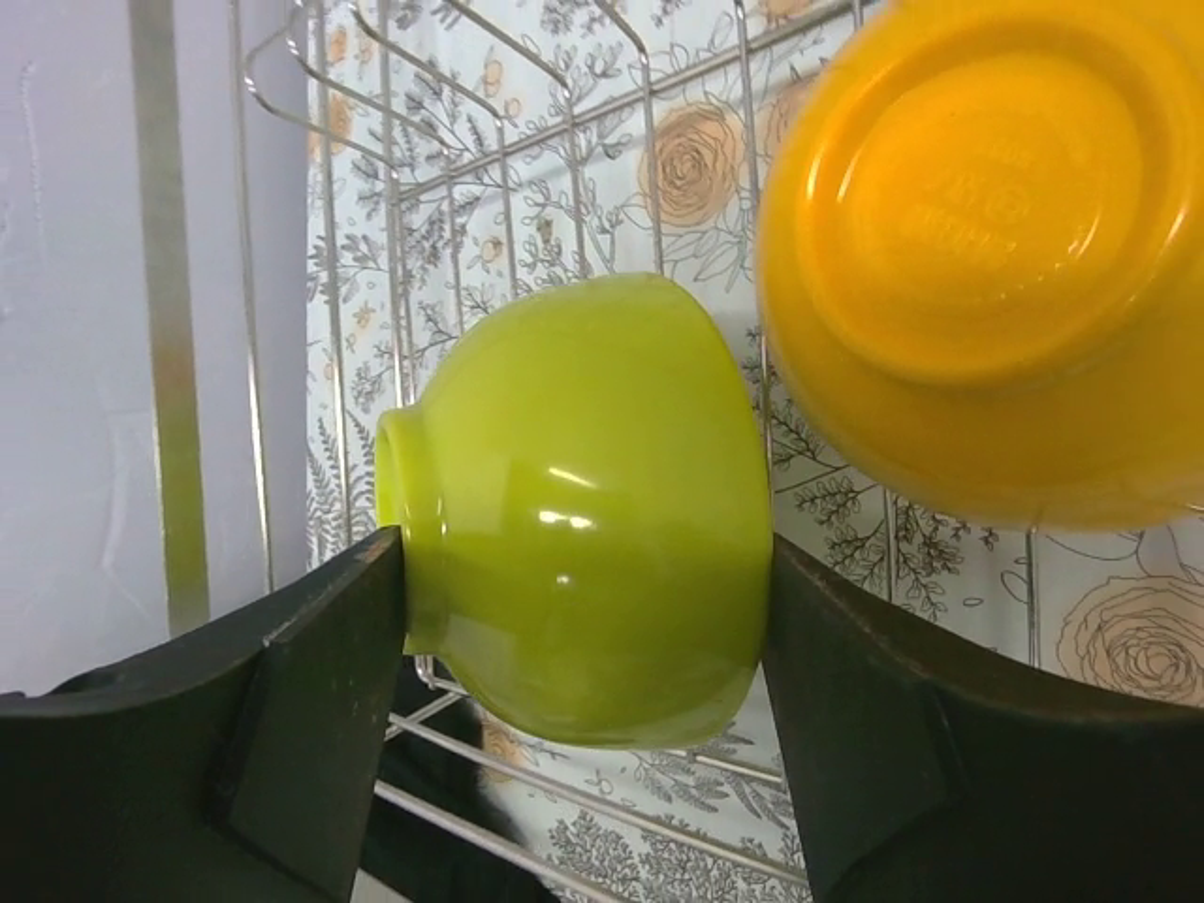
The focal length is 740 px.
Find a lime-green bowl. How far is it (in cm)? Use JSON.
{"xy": [574, 480], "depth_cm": 12.5}
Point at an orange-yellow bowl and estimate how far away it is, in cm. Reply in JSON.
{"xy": [981, 245], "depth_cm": 10.2}
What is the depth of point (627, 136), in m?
0.248
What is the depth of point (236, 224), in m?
0.397
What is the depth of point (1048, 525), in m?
0.124
